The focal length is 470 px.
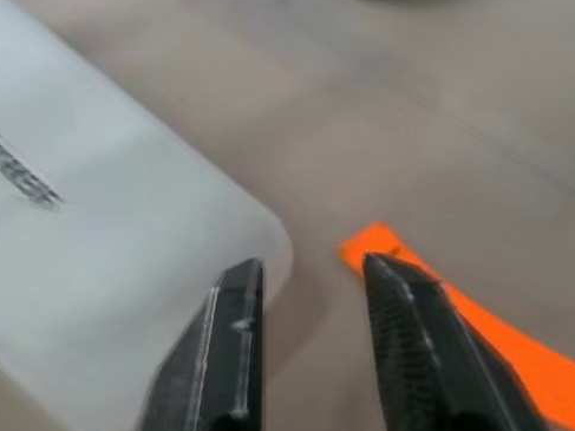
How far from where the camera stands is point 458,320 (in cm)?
7.1

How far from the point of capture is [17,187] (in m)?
0.121

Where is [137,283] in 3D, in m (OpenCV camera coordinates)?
(-0.036, 0.017, 0.111)

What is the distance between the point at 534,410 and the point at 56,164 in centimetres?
12.2

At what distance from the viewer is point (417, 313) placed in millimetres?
72

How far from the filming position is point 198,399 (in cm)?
6.0

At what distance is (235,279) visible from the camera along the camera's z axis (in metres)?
0.080

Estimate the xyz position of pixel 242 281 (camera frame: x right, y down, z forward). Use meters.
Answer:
(-0.008, 0.011, 0.079)

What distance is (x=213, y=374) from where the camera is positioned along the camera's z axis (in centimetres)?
6.3

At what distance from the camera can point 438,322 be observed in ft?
0.229

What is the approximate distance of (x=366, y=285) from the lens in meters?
0.097

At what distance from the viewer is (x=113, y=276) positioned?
4.38 inches

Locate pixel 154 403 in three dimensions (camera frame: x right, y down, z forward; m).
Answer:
(-0.018, 0.026, 0.062)
